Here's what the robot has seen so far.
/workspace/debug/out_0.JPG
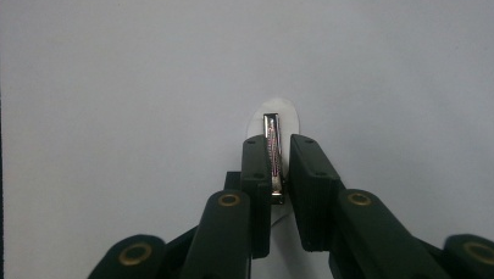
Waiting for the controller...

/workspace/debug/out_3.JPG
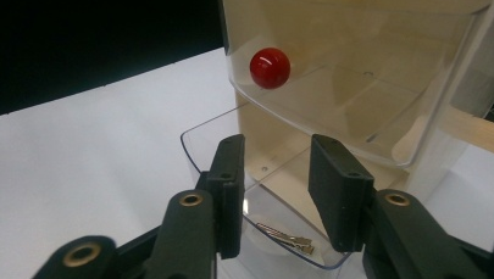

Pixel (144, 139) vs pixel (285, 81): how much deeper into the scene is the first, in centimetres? That's about 20.3 centimeters.
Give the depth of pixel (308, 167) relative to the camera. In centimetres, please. 23.3 centimeters from the camera.
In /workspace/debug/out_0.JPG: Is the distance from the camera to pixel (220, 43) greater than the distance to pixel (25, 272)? Yes
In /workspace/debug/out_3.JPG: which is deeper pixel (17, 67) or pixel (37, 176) Pixel (17, 67) sits farther back.
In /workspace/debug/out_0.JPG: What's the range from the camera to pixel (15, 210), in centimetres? Somewhere near 11.6 centimeters.
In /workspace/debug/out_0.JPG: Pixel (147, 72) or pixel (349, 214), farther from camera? Pixel (147, 72), it's more distant.
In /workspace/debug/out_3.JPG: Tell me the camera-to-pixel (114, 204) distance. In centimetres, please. Close to 23.8 centimeters.
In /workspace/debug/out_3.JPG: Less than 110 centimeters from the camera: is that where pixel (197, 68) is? Yes
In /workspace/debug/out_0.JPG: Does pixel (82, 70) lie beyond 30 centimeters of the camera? No
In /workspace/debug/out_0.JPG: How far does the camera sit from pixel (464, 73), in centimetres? It's 12.1 centimeters away.
